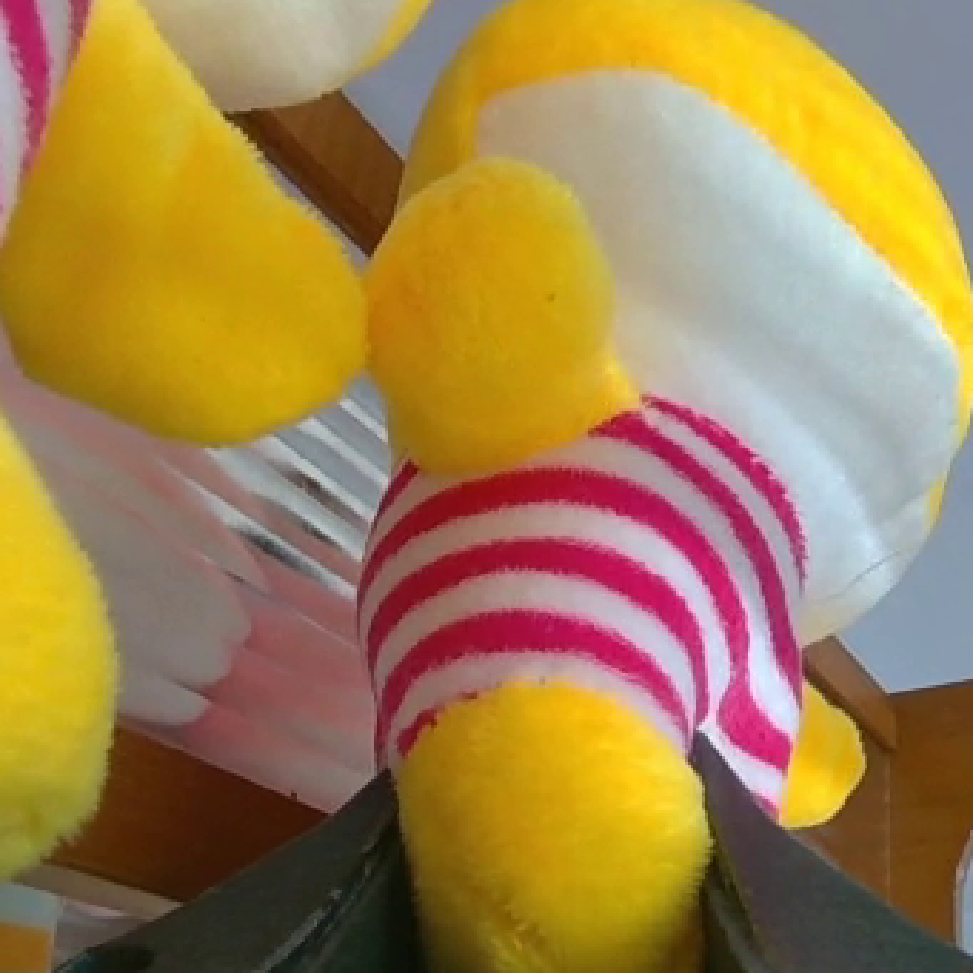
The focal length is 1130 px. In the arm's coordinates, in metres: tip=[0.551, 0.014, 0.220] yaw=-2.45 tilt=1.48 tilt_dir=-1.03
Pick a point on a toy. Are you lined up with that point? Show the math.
Toy: at (677, 335)
Where the gripper would land if lowered straight down: (572, 749)
Error right in the picture ≈ -0.020 m, after correcting for the viewing angle (in raw pixels, the point is right of the landing spot)
Error up in the picture ≈ 0.043 m
Picture right, in the arm's axes = (cos(yaw), sin(yaw)) = (cos(-2.45), sin(-2.45)) = (-0.770, -0.638)
Picture up, in the arm's axes = (-sin(yaw), cos(yaw)) = (0.638, -0.770)
Move = error right × picture right + error up × picture up = -0.020 × (-0.770, -0.638) + 0.043 × (0.638, -0.770) = (0.043, -0.020) m
Target = tip + move = (0.551, 0.014) + (0.043, -0.020) = (0.594, -0.006) m
Length of the move = √(0.043² + (-0.020)²) = 0.047 m
Lined up (within 0.02 m)? 0.047 ≥ 0.02, so no
